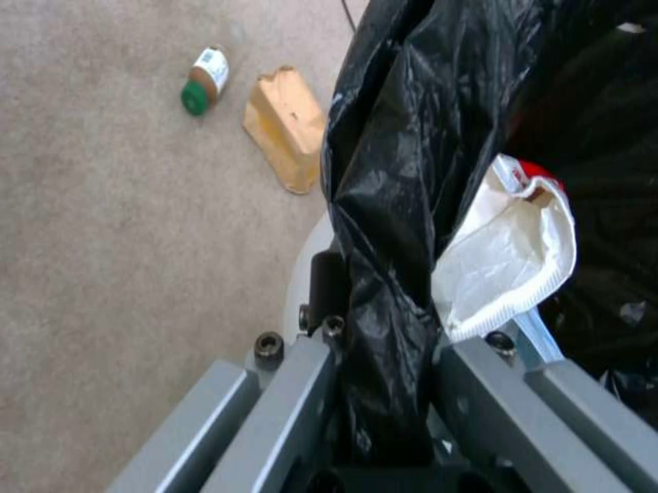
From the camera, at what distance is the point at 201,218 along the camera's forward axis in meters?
0.511

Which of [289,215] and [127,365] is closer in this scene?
[127,365]

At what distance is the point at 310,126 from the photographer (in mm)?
578

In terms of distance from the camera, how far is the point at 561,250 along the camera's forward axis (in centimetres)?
15.9

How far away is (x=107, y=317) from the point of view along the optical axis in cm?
41.5

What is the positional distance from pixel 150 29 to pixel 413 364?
65.1cm

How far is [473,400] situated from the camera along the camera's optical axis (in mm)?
80

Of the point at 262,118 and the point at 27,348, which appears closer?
the point at 27,348

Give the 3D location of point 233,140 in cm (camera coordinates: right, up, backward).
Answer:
(-16.3, 13.6, -59.1)

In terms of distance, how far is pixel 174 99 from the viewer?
552 mm

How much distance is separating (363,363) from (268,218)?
1.633 ft

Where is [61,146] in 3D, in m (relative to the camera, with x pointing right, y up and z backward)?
(-0.351, 0.097, -0.443)

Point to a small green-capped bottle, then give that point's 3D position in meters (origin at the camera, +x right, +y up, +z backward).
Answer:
(204, 80), at (-0.193, 0.195, -0.533)

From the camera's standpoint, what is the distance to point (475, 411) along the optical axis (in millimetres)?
80

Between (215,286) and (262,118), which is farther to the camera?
(262,118)

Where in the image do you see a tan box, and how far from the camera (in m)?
[286,127], 0.553 m

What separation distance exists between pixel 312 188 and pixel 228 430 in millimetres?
572

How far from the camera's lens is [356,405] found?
0.287ft

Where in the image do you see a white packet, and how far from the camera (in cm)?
[506, 261], 17.0 cm
